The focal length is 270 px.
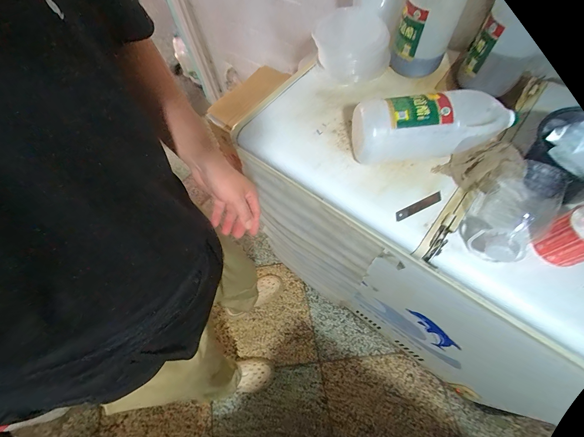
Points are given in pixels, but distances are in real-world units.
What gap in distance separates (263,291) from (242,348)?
0.251 m

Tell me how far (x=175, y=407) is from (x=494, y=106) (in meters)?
1.393

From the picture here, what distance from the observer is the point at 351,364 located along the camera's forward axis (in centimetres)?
112.3

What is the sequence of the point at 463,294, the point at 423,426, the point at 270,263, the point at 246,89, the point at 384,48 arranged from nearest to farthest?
the point at 463,294 < the point at 384,48 < the point at 423,426 < the point at 270,263 < the point at 246,89

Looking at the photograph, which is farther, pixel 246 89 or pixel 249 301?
pixel 246 89

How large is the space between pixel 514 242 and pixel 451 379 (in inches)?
30.73

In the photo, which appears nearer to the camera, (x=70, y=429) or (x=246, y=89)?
(x=70, y=429)

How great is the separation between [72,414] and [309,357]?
0.976 meters

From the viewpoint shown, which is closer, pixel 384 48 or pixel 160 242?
pixel 160 242

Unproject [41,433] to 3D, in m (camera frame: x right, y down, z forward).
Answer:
(-0.973, 0.839, 1.069)

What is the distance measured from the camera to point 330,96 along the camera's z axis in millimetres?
693

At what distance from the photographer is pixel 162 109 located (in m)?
0.397

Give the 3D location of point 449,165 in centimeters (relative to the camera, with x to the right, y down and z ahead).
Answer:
(28.0, -9.5, 48.8)

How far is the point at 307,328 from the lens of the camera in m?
1.210

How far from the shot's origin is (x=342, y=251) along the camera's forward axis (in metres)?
0.678

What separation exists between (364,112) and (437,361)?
82.4 centimetres

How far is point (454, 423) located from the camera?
0.988 metres

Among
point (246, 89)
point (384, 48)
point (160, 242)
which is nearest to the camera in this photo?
point (160, 242)

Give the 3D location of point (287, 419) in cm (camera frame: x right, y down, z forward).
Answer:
(-1.6, 77.3, 105.5)

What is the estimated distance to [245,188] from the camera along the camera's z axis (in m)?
0.438

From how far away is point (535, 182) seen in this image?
38.9cm

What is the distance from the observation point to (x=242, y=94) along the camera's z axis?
1740 mm

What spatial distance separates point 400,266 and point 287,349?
0.820 metres
